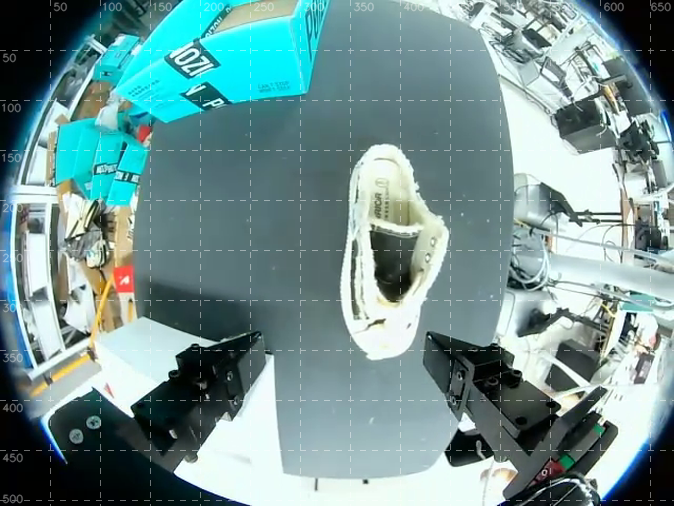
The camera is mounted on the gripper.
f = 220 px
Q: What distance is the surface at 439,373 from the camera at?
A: about 7.9 centimetres
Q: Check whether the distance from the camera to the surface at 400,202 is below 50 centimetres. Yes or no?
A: yes
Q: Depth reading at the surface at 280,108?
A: about 27.0 centimetres
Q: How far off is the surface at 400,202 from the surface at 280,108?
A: about 22.9 centimetres
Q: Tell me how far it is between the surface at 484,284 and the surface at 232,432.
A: about 56.2 centimetres
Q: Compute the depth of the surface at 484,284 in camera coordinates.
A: about 30.4 centimetres
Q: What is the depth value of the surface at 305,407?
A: about 31.6 centimetres
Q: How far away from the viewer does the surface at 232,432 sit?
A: about 31.6 centimetres
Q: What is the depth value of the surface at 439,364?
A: about 8.1 centimetres
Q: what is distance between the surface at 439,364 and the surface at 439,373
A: about 0.4 centimetres
